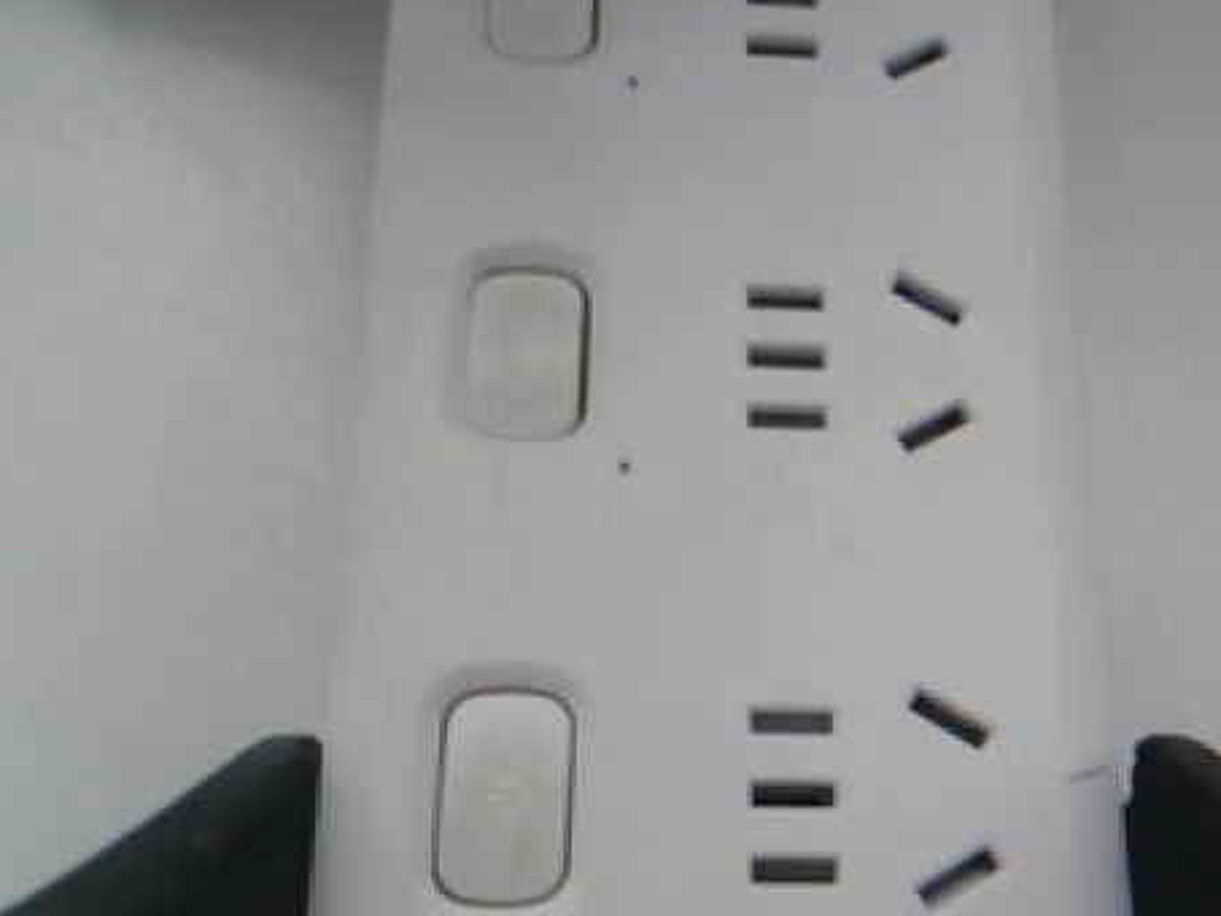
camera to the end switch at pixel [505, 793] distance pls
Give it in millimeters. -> 113 mm
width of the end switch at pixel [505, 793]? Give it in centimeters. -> 1 cm
